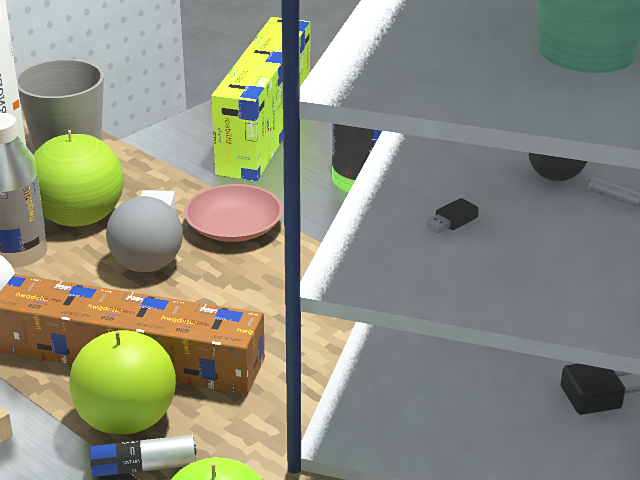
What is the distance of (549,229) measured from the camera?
2.742ft

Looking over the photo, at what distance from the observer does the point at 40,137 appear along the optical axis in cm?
113.8

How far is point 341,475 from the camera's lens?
84.3 centimetres

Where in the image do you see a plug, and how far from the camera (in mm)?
(594, 388), 876 mm

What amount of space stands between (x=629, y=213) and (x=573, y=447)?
6.53 inches

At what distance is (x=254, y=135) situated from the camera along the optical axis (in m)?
1.147

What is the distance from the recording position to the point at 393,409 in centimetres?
88.8

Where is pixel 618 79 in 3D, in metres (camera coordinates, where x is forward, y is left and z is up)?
(0.720, -0.173, 0.093)

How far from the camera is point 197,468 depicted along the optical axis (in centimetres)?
76.2

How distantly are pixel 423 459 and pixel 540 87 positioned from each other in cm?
27.8

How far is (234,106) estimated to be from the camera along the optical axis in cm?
113.6

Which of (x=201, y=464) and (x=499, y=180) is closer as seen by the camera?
(x=201, y=464)

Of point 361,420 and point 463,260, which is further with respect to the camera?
point 361,420

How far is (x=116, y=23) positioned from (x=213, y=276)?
0.657 m

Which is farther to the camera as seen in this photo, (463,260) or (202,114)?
(202,114)

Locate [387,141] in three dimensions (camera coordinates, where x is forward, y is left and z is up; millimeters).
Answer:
(936, -51, 74)

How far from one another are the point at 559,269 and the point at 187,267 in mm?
370

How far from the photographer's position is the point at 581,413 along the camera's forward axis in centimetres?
88.0

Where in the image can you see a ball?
(144, 234)
